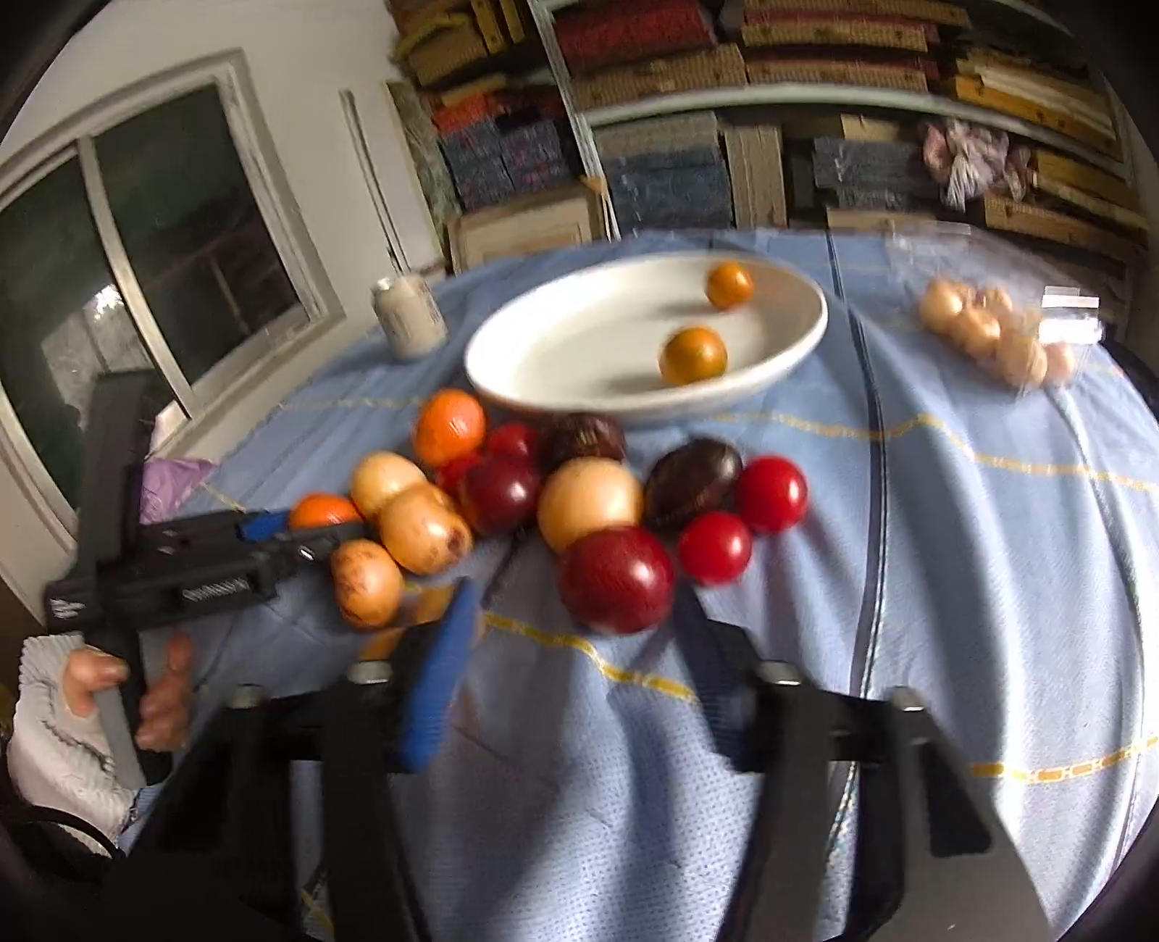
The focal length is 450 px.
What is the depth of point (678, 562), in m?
0.172
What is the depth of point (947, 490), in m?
0.149
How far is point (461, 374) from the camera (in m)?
0.376
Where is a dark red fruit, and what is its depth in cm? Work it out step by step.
Position in the image: (616, 580)
Edges: (559, 586), (674, 577)
Size in the image = sqrt((674 - 559)^2 + (586 - 577)^2) = 115 px
True size ≈ 3.9 cm
Depth = focal length * true size / size in the image = 450 * 3.9 / 115 = 15.3 cm
